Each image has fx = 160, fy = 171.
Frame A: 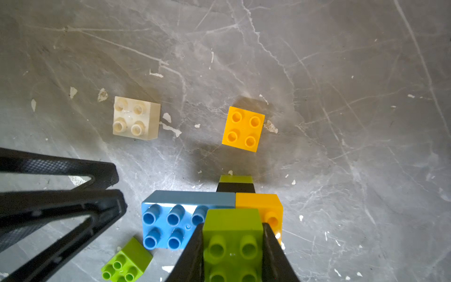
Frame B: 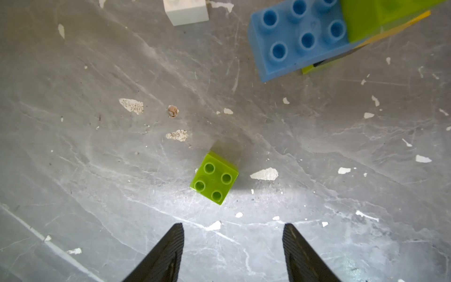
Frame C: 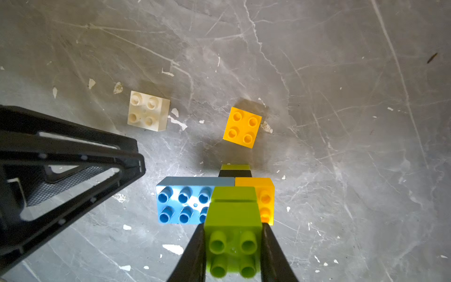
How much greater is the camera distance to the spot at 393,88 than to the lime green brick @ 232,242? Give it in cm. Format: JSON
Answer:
{"estimate_cm": 8.8}
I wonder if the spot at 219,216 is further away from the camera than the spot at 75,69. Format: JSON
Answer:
{"estimate": false}
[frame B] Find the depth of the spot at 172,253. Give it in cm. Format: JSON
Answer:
{"estimate_cm": 8.0}
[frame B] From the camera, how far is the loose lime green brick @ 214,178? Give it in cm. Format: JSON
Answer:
{"estimate_cm": 13.4}
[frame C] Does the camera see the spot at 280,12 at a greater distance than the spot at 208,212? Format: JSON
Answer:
{"estimate": true}
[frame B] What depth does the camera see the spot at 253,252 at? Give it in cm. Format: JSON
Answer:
{"estimate_cm": 16.2}
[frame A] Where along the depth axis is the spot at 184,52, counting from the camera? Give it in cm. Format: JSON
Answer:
{"estimate_cm": 14.8}
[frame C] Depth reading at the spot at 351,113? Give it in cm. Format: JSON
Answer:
{"estimate_cm": 17.3}
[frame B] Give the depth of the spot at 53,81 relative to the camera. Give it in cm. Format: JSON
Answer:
{"estimate_cm": 14.0}
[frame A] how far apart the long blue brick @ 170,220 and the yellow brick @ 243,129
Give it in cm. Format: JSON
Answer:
{"estimate_cm": 8.3}
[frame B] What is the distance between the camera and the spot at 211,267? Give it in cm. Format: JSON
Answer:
{"estimate_cm": 16.3}
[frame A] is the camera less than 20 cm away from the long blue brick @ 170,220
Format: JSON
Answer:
{"estimate": true}
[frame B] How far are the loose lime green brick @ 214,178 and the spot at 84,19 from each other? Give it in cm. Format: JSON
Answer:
{"estimate_cm": 17.0}
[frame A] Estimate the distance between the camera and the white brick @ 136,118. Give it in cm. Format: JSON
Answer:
{"estimate_cm": 13.8}
